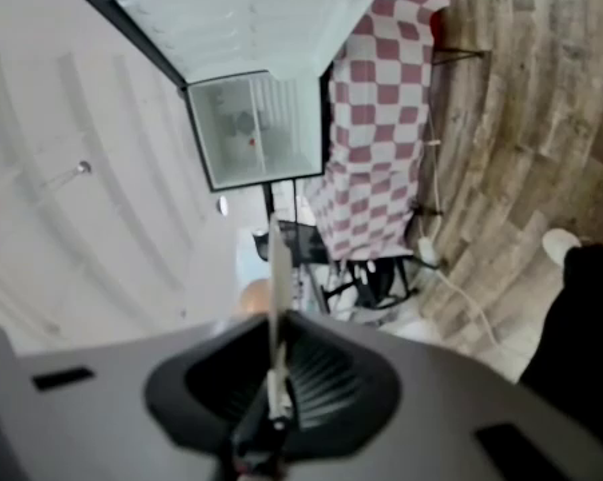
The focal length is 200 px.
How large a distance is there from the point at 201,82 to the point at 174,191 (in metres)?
3.99

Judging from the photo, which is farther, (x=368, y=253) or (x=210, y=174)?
(x=368, y=253)

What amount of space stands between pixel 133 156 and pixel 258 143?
3712 mm

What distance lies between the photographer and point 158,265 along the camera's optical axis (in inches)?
129.01

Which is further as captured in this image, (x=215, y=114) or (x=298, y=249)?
(x=298, y=249)

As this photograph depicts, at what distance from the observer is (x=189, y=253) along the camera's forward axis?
3.88m

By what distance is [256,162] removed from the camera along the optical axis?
2.665ft

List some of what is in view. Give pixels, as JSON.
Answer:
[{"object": "plate", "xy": [278, 267]}]

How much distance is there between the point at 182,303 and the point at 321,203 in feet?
12.23

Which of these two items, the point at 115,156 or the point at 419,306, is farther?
the point at 115,156

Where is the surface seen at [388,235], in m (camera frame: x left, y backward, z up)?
(-0.426, -0.968, 0.017)

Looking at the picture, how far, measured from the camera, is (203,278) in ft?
11.96

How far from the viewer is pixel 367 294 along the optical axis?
120.6cm

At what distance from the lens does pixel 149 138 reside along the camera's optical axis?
2900mm

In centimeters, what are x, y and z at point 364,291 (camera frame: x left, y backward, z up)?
(-38.3, -121.7, -31.5)

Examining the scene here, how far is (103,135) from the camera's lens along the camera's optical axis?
1984 millimetres

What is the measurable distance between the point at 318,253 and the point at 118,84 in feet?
13.97

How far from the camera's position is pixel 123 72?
1.92 metres
